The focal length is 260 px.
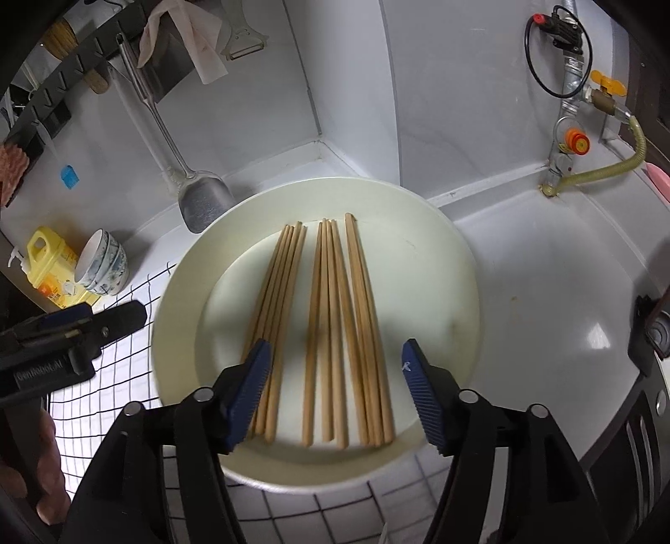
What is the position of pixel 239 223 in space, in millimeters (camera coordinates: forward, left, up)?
(280, 113, 72)

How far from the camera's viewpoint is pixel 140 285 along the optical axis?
0.335 meters

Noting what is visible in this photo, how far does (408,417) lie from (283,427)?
3.94 inches

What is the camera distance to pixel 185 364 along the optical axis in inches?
8.51

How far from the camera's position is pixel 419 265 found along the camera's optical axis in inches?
9.62

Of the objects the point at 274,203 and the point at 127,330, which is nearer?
the point at 127,330

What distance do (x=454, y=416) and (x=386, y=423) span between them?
120 mm

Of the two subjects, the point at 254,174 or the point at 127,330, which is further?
the point at 254,174

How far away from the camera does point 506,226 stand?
282 mm

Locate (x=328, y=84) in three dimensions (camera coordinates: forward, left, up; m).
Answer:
(0.269, 0.010, 0.269)

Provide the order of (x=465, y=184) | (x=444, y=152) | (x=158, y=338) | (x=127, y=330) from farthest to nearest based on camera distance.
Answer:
1. (x=465, y=184)
2. (x=444, y=152)
3. (x=158, y=338)
4. (x=127, y=330)

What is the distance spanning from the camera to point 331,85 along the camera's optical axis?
264mm

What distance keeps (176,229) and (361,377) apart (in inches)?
17.29

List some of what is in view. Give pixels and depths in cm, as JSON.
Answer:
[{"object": "metal spatula", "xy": [205, 201], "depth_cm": 34.3}, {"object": "cream plate", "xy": [436, 293], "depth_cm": 22.4}]

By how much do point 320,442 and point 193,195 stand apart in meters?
0.366

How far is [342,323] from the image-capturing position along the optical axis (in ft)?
0.748

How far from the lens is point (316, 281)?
0.255m

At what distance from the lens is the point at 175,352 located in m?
0.209
